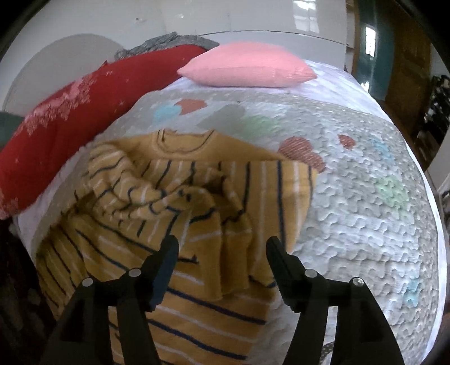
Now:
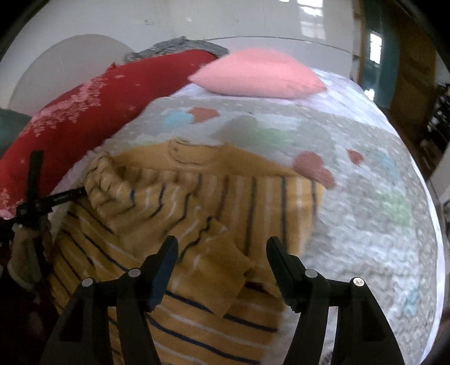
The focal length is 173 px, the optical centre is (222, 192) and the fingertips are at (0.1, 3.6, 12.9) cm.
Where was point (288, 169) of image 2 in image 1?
[276, 153]
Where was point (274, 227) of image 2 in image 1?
[269, 215]
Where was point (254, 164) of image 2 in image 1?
[241, 149]
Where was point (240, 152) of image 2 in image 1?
[227, 139]
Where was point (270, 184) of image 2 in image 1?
[264, 170]
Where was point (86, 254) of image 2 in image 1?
[76, 247]
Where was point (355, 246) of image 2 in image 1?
[348, 231]
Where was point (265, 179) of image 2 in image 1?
[258, 165]
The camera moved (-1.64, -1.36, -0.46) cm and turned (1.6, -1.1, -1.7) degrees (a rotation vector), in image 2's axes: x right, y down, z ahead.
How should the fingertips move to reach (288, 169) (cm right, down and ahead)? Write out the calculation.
Match in image 1: (276, 153)
Lens distortion: small
With the camera's turn undone = (276, 153) rotated by (-1.6, 1.1, 1.7) degrees = (280, 159)
Shift in y = 159 - 169 = -10 px
Pixels from centre = 159 - 192 = -33 px
Depth = (focal length · move down - pixels from centre · move ahead) / shift = (173 · (-1.36) - (-33) · (-0.46)) / (-10) = (-235.28 - 15.18) / (-10) = -250.46 / (-10) = 25.0 cm
Right of the camera ≈ 10.2 cm
Down from the camera ≈ -3.6 cm
From the fingertips = (right, down, depth) - fingertips = (10.2, -3.6, 25.0) - (0.1, 3.6, 12.9) = (10.1, -7.2, 12.1) cm
Between the fingers? no
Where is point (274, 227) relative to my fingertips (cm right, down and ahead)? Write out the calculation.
Match in image 1: (269, 215)
Lens distortion: too large to triangulate
Estimated depth ≈ 19.9 cm
Right of the camera ≈ 6.3 cm
Down from the camera ≈ 4.2 cm
From the fingertips = (right, down, depth) - fingertips = (6.3, 4.2, 19.9) - (0.1, 3.6, 12.9) = (6.2, 0.6, 7.0) cm
Between the fingers? no
